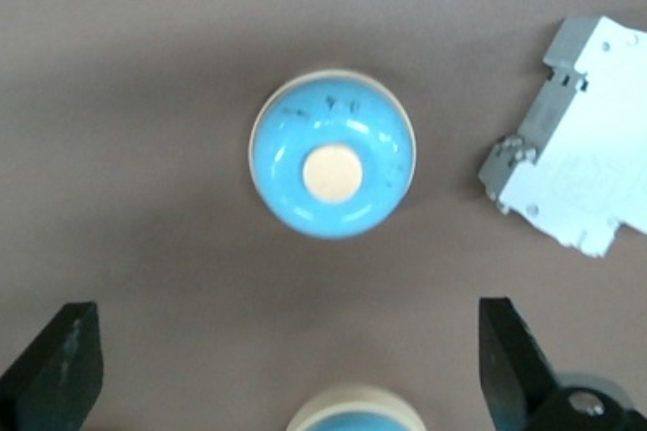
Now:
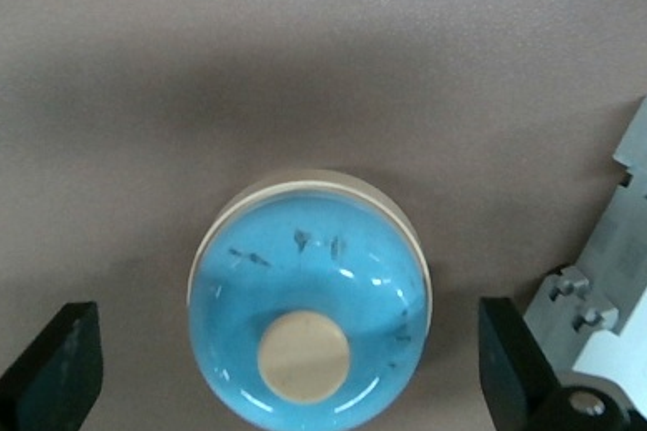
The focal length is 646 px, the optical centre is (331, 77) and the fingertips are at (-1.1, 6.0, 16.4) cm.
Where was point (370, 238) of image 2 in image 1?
[375, 104]
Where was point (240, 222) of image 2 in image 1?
[289, 94]
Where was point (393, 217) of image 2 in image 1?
[389, 96]
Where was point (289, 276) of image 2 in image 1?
[323, 124]
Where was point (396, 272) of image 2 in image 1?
[393, 126]
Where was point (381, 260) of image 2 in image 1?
[383, 118]
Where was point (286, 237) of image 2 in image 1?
[321, 99]
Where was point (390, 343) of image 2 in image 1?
[388, 169]
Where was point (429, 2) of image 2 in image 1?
out of view
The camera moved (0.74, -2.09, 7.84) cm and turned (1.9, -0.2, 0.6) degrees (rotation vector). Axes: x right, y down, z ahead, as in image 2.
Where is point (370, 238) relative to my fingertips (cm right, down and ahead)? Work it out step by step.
Same point in image 1: (375, 104)
Lens distortion: small
Without the rotation = (375, 104) rotated by (-1.9, 0.2, -0.6) degrees = (378, 125)
Parallax in y = 125 - 238 = -113 px
Pixels from centre = 125 - 77 = 48 px
Depth = (focal length * move down - pixels from centre * move ahead) / parallax = (646 * (-2.09) - 48 * 7.84) / (-113) = (-1350.14 - 376.32) / (-113) = -1726.46 / (-113) = 15.3 cm
Right of the camera = (x - centre x) * depth / focal length = (370 - 331) * 15.3 / 646 = 0.9 cm
Down from the camera = (y - centre y) * depth / focal length = (238 - 77) * 15.3 / 646 = 3.8 cm
From the fingertips = (right, down, depth) - fingertips = (0.9, 3.8, 15.3) - (-1.1, 6.0, 16.4) = (2.0, -2.2, -1.1) cm
Between the fingers? no
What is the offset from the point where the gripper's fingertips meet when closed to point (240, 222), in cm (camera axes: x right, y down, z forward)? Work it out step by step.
Same point in image 1: (289, 94)
Lens distortion: small
Without the rotation = (289, 94) rotated by (-1.9, 0.2, -0.6) degrees = (291, 116)
Parallax in y = 116 - 222 = -106 px
Pixels from centre = 116 - 77 = 39 px
Depth = (focal length * move down - pixels from centre * move ahead) / parallax = (646 * (-2.09) - 39 * 7.84) / (-106) = (-1350.14 - 305.76) / (-106) = -1655.9 / (-106) = 15.6 cm
Right of the camera = (x - centre x) * depth / focal length = (240 - 331) * 15.6 / 646 = -2.2 cm
Down from the camera = (y - centre y) * depth / focal length = (222 - 77) * 15.6 / 646 = 3.5 cm
From the fingertips = (right, down, depth) - fingertips = (-2.2, 3.5, 15.6) - (-1.1, 6.0, 16.4) = (-1.1, -2.5, -0.8) cm
Between the fingers? no
